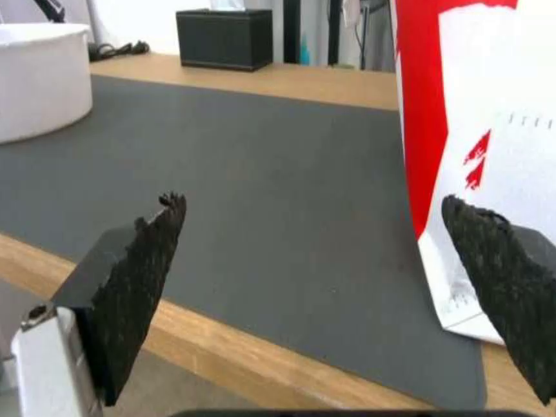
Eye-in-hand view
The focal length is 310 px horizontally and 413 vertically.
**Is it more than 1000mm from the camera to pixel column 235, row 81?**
No.

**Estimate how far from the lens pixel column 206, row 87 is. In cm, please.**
62.2cm.

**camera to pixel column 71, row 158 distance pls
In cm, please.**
39.8cm.

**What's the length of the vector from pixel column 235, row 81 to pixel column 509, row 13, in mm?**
582mm.

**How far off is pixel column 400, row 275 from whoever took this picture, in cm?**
23.2cm.

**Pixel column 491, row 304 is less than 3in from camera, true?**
No.

